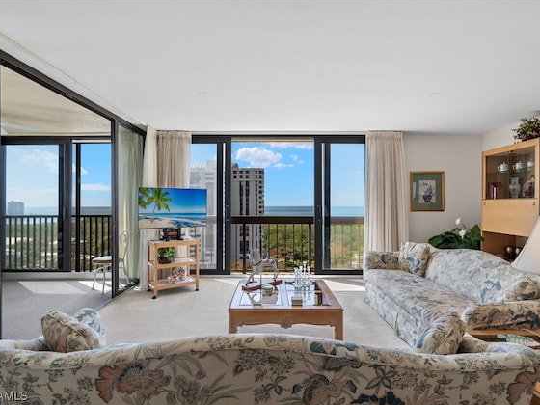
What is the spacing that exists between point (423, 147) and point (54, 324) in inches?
218

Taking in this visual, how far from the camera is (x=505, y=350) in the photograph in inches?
43.4

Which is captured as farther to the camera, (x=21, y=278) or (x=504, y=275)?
(x=21, y=278)

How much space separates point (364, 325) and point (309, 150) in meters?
3.32

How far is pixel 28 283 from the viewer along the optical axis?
4649 mm

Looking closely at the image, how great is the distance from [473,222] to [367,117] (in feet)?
8.96

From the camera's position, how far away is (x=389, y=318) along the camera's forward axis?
3.37 m

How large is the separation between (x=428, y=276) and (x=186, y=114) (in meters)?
3.56

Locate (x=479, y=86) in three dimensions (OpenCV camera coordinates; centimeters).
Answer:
(202, -112, 318)

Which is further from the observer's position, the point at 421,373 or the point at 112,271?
the point at 112,271

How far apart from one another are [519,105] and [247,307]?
3.81 meters

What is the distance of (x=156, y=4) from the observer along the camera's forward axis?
1863 mm

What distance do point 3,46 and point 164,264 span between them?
2938 mm

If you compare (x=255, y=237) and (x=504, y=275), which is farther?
(x=255, y=237)

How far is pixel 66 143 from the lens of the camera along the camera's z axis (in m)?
4.88

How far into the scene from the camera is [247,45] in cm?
234

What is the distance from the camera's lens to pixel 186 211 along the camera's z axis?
482 cm

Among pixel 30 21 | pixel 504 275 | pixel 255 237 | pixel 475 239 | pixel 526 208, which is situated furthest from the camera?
pixel 255 237

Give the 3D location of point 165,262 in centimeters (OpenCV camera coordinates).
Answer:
(-145, 83, 457)

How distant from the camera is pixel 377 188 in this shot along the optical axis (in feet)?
17.2

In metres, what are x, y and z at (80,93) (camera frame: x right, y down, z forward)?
(-1.95, -1.13, 3.40)

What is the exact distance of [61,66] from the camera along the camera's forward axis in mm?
2732

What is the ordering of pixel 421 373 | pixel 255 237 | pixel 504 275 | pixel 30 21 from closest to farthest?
1. pixel 421 373
2. pixel 30 21
3. pixel 504 275
4. pixel 255 237
